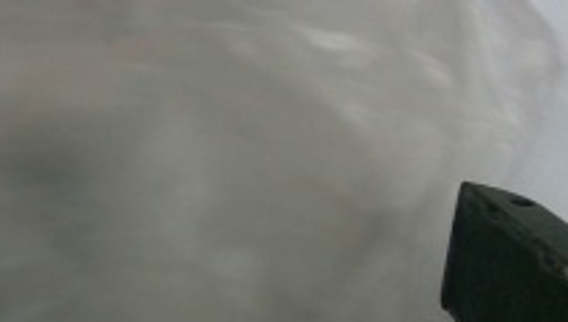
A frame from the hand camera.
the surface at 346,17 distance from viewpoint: 18.1 cm
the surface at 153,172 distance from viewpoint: 14.2 cm
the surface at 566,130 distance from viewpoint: 17.3 cm
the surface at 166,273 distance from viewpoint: 12.2 cm
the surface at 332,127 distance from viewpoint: 15.9 cm
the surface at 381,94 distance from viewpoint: 16.7 cm
